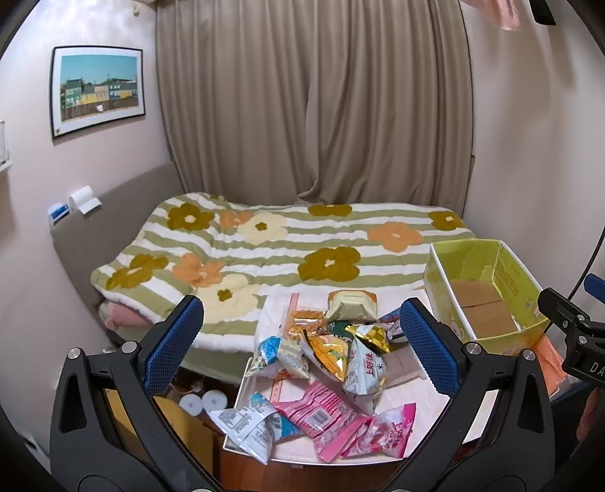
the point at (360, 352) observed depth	0.328m.
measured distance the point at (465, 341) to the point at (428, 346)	0.330m.
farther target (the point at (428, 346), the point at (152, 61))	The point at (152, 61).
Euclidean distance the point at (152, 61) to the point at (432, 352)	2.017m.
